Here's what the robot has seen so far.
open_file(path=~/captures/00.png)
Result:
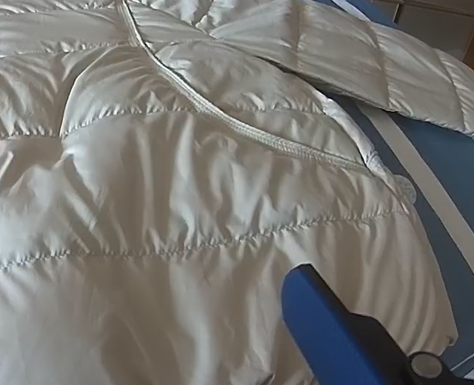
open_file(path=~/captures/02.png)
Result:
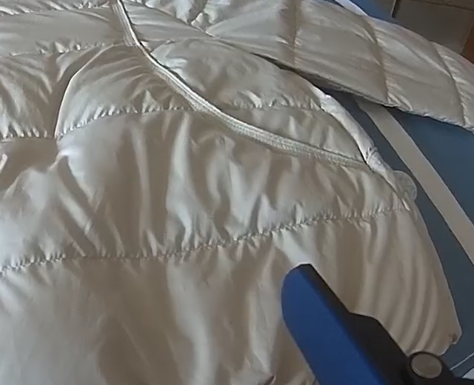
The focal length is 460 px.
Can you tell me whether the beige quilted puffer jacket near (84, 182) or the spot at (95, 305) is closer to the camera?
Between the beige quilted puffer jacket near (84, 182) and the spot at (95, 305), the one that comes first in depth is the spot at (95, 305).
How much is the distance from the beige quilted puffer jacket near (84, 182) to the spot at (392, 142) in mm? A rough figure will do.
Going straight from the beige quilted puffer jacket near (84, 182) to the spot at (392, 142) covers 273 mm.
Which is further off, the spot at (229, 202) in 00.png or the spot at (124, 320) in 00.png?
Between the spot at (124, 320) in 00.png and the spot at (229, 202) in 00.png, the one that lies farther from the camera is the spot at (229, 202) in 00.png.
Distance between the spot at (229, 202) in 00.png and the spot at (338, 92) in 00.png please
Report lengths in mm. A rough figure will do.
The segment joining the spot at (229, 202) in 00.png and the spot at (338, 92) in 00.png has a length of 207 mm.
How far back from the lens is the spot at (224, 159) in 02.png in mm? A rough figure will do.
From the lens, the spot at (224, 159) in 02.png is about 264 mm away.
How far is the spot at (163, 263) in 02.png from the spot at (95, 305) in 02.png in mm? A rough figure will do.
The actual distance between the spot at (163, 263) in 02.png and the spot at (95, 305) in 02.png is close to 44 mm.
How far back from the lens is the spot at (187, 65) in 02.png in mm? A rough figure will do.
The scene depth at the spot at (187, 65) in 02.png is 329 mm.
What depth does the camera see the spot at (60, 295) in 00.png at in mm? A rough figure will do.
The spot at (60, 295) in 00.png sits 183 mm from the camera.
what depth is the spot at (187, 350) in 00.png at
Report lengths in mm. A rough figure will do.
From the lens, the spot at (187, 350) in 00.png is about 188 mm away.
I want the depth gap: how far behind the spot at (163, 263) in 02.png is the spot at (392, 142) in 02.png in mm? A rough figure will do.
The difference in camera distance, the spot at (392, 142) in 02.png minus the spot at (163, 263) in 02.png, is 168 mm.
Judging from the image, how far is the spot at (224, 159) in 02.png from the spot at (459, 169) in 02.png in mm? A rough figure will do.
Between the spot at (224, 159) in 02.png and the spot at (459, 169) in 02.png, the distance is 247 mm.
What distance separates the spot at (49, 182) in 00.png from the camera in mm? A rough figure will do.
The distance between the lens and the spot at (49, 182) in 00.png is 225 mm.
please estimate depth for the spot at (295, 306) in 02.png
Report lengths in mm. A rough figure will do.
From the lens, the spot at (295, 306) in 02.png is about 114 mm away.
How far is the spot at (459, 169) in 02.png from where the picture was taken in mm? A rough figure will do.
The photo places the spot at (459, 169) in 02.png at a depth of 384 mm.
